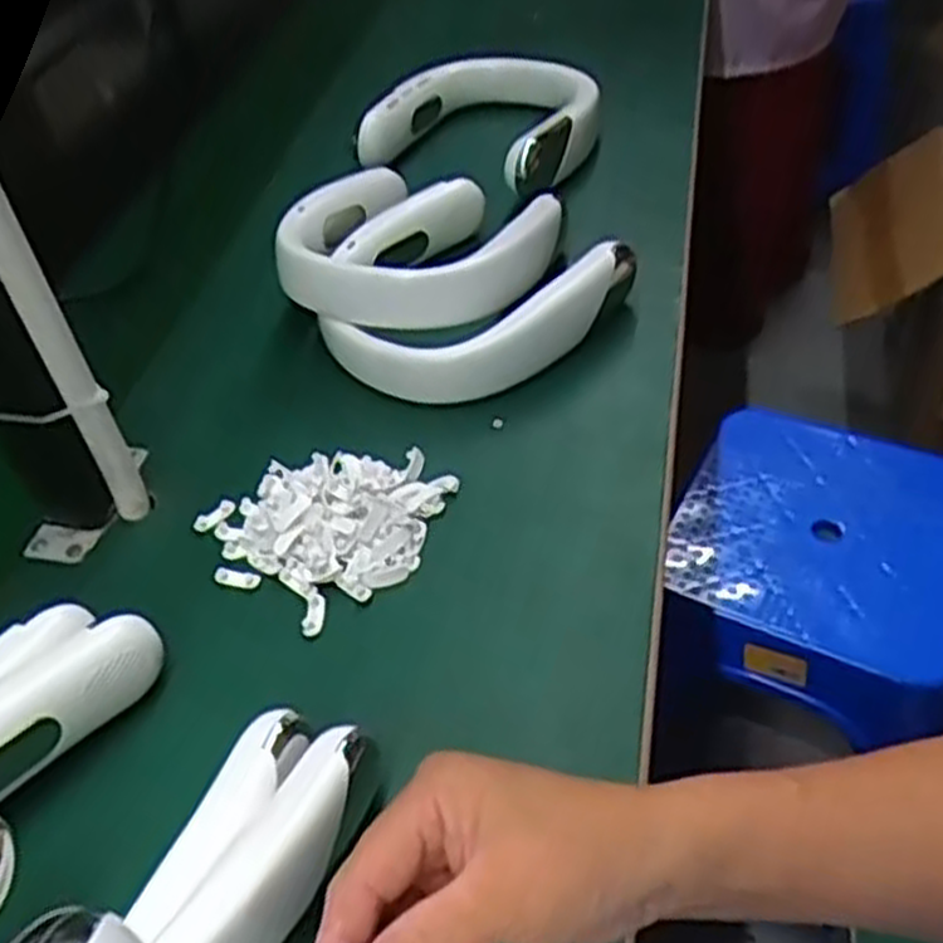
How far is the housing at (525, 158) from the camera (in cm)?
87.2
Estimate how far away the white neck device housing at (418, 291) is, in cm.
72.1
